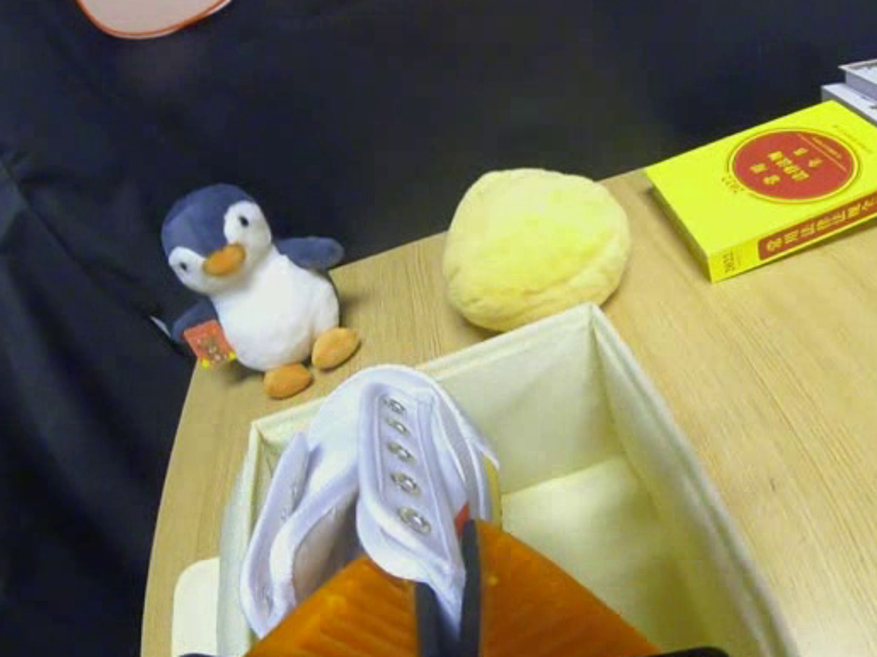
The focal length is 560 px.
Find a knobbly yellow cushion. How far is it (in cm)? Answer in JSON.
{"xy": [538, 242], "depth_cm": 42.1}
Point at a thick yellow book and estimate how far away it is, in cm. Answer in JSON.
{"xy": [765, 191], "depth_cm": 46.1}
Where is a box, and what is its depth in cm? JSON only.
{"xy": [607, 492], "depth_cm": 33.6}
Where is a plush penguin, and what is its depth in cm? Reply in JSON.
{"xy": [259, 276], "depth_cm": 48.9}
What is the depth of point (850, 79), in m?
0.517
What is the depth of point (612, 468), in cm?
34.7
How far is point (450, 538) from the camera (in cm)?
12.4
